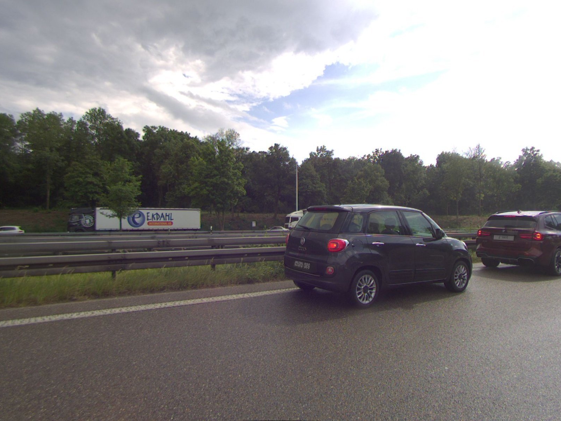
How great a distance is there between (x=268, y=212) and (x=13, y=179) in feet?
163

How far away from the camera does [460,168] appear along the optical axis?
77778mm

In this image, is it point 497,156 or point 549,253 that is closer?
point 549,253

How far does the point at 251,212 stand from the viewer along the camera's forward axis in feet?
235

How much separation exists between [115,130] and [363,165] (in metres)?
46.9

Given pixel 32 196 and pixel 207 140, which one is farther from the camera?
pixel 32 196

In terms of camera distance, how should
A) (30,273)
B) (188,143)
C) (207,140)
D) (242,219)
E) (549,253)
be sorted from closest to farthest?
(30,273)
(549,253)
(207,140)
(188,143)
(242,219)

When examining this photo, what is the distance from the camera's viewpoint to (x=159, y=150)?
59958mm

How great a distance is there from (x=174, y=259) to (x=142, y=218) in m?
44.1

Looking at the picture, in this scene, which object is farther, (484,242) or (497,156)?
(497,156)

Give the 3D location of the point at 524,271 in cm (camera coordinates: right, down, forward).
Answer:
(641, 153, 909)

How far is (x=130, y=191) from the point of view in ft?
111

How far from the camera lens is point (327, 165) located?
74676 mm

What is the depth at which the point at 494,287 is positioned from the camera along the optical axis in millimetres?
6949

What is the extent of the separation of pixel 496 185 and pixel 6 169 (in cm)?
10134

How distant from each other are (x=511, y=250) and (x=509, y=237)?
0.36 m

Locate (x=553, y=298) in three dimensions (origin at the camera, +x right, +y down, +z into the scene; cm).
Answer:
(496, 153, 629)

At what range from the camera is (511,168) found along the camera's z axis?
261ft

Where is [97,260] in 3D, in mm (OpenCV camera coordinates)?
(-3305, 867, 6206)

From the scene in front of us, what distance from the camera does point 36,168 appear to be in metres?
67.5

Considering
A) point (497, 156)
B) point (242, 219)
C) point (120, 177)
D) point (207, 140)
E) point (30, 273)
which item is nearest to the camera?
point (30, 273)

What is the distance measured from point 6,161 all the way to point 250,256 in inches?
2869

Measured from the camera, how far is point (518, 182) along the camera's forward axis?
76.2m
